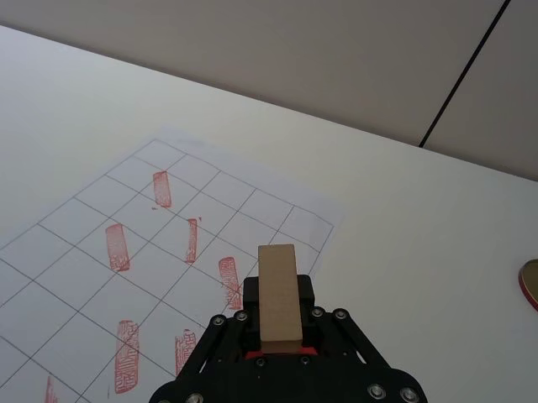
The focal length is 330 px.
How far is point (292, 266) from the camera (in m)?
0.158
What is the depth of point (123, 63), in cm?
43.1
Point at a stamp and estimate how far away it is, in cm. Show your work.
Position in the image: (277, 290)
Edges: (259, 299), (299, 298)
Size in pixels = sqrt((299 - 259)**2 + (299 - 298)**2) = 40 px
True size ~ 1.8 cm
Depth = focal length * true size / size in pixels = 330 * 1.8 / 40 = 14.8 cm
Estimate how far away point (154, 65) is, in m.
0.434
